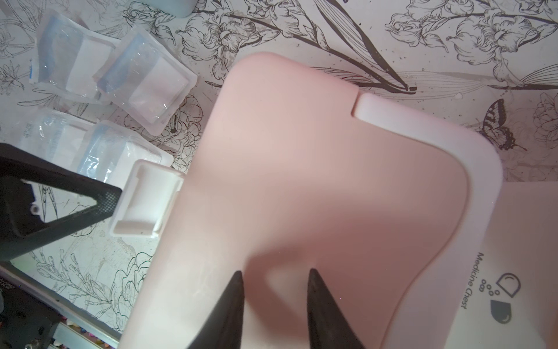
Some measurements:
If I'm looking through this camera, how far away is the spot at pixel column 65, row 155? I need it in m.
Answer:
0.271m
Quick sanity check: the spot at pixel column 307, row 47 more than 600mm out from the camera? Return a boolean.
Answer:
False
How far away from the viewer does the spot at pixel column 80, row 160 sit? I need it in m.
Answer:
0.248m
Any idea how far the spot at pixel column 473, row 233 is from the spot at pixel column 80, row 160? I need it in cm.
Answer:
37.6cm
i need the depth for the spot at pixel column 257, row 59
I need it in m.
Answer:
0.108m
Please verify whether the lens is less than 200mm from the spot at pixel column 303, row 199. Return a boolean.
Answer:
True
